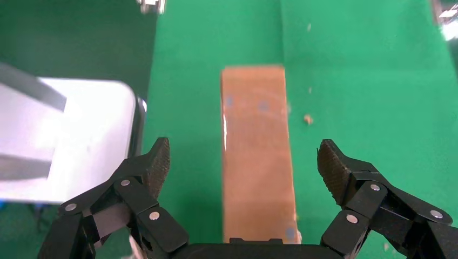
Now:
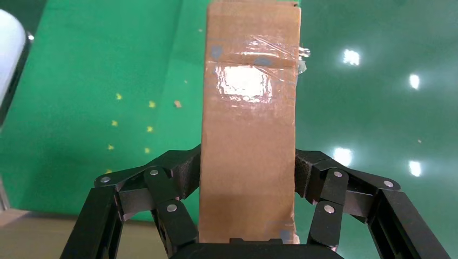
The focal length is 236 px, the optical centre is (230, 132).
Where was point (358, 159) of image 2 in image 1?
out of view
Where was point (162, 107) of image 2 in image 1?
[291, 127]
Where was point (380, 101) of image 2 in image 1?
out of view
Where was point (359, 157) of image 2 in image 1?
out of view
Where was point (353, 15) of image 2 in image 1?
out of view
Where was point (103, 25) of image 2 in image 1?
[206, 56]
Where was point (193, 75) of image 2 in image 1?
[316, 81]
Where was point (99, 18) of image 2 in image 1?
[201, 50]
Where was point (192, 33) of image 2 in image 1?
[301, 33]
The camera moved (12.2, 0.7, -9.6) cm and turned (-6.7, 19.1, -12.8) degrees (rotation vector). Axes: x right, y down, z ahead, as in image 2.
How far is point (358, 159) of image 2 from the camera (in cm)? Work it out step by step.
Same point in image 1: out of view, so can't triangulate
Depth ≈ 65.5 cm
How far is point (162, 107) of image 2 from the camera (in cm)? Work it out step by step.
Same point in image 1: (291, 127)
Lens distortion: small
With the camera's turn undone = (291, 127) rotated by (6.7, -19.1, 12.8) degrees = (214, 104)
Disparity in x = 214 - 162 = 52 px
Pixels from centre = 214 - 230 = -16 px
Depth = (focal length × move right - pixels from centre × move ahead) / disparity = (236 × 12.2 - (-16) × (-9.6)) / 52 = (2879.2 - 153.6) / 52 = 2725.6 / 52 = 52.4 cm
